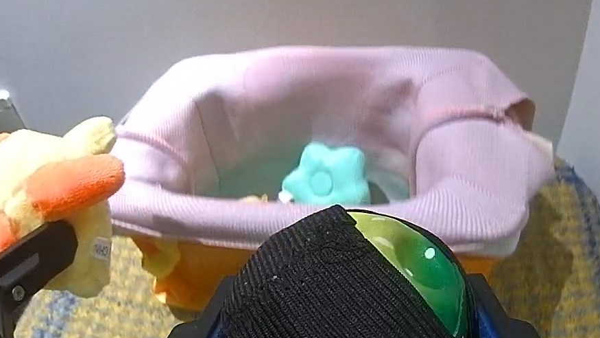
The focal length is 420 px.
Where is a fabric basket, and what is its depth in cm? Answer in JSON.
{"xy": [346, 108], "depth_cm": 36.3}
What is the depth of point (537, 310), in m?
0.308
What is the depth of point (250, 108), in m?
0.349
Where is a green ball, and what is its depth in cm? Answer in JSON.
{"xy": [428, 273], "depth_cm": 8.9}
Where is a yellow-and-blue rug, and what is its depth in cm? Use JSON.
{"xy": [572, 252], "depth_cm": 34.7}
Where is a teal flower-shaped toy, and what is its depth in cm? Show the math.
Pixel: (322, 180)
Edges: (286, 174), (366, 174)
Size in the image = 366 - 286 = 80 px
Physical size: about 7.2 cm
Distance from the camera = focal length * physical size / size in the image = 420 * 7.2 / 80 = 37.8 cm
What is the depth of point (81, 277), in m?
0.134
